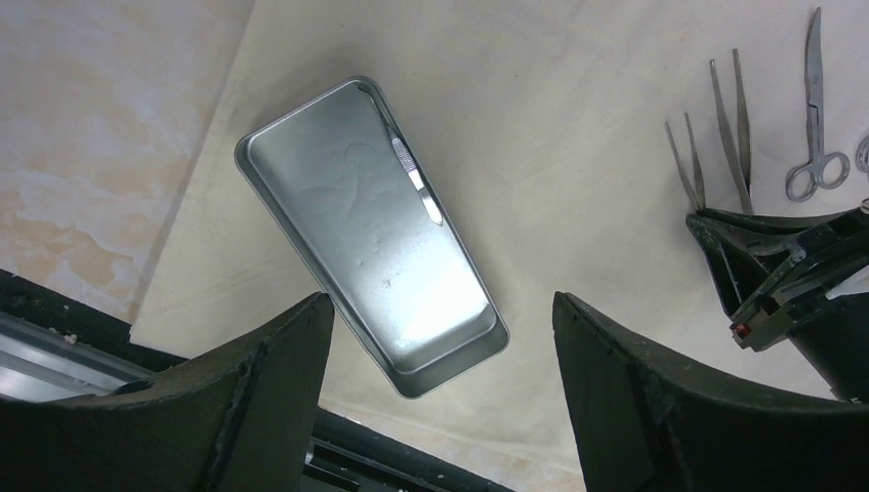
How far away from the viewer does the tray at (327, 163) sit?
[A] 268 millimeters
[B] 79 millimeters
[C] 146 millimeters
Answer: A
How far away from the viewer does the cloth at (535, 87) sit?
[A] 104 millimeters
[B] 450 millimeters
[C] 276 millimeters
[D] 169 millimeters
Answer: C
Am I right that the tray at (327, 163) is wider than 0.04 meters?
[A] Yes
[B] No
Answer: A
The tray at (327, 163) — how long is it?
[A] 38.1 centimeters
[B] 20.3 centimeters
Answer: B
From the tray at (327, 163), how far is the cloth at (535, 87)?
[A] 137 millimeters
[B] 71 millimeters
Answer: A
